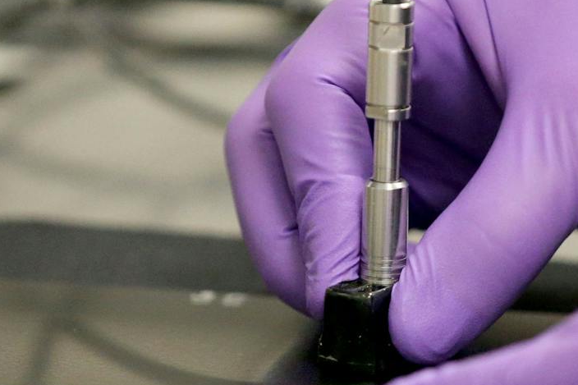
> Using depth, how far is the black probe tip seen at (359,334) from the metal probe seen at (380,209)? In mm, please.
28
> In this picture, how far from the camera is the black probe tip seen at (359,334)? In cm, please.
42.4
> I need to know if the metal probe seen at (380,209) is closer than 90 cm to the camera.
yes
